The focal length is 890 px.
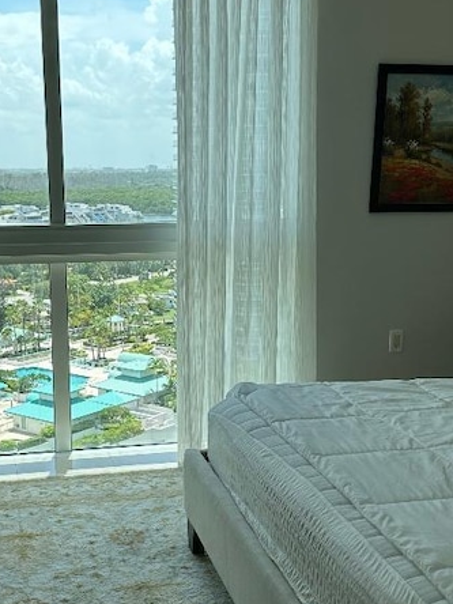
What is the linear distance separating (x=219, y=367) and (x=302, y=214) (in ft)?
2.78

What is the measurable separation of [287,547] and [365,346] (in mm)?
2515

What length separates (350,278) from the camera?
4.57m

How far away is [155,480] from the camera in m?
4.04

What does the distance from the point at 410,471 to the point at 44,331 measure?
2586mm

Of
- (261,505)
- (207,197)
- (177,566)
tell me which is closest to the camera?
(261,505)

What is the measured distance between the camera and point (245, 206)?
428 centimetres

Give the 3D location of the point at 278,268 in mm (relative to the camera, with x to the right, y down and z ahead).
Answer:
(249, -160, 4351)

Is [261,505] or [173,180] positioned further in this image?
[173,180]

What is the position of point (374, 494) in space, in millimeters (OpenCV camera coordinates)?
(353, 461, 2121)

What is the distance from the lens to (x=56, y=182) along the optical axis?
14.0 ft

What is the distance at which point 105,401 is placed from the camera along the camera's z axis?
4573 millimetres

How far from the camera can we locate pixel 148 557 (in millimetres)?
3212

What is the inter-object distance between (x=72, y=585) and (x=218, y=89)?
92.6 inches

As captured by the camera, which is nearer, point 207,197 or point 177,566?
point 177,566

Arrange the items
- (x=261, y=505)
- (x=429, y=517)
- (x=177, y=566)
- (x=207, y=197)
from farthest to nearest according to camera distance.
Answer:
(x=207, y=197) > (x=177, y=566) > (x=261, y=505) > (x=429, y=517)

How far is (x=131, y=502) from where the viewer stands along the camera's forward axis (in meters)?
3.76

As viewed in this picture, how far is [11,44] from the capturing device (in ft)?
13.7

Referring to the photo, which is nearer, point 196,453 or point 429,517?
point 429,517

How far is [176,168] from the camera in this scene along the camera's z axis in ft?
14.2

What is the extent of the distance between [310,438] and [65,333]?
7.14 feet

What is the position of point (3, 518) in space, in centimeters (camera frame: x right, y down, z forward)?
(-92, 89, 355)

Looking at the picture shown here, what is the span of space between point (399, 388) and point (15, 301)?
82.8 inches
